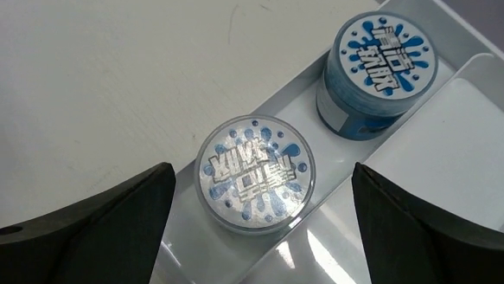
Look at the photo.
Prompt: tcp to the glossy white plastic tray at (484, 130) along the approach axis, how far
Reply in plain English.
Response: The forward distance from the fingertips along the approach axis to the glossy white plastic tray at (484, 130) is 8.8 cm.

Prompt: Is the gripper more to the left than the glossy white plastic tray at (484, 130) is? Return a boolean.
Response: True

